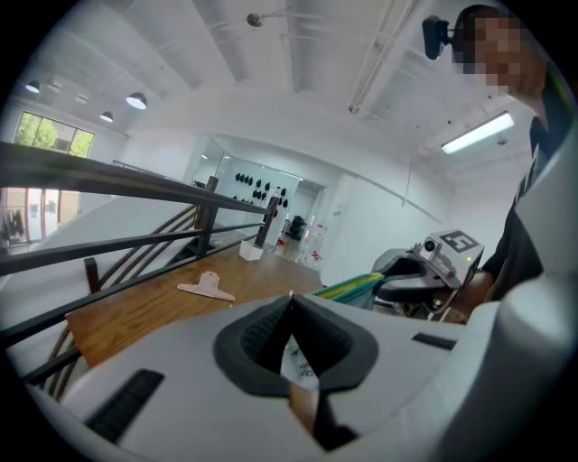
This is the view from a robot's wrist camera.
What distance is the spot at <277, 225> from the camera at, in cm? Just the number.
429.1
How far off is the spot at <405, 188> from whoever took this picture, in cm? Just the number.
210.7
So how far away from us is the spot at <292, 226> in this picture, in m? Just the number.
7.042
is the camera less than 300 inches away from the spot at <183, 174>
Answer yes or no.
yes
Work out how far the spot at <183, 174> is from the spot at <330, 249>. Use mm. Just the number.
3657
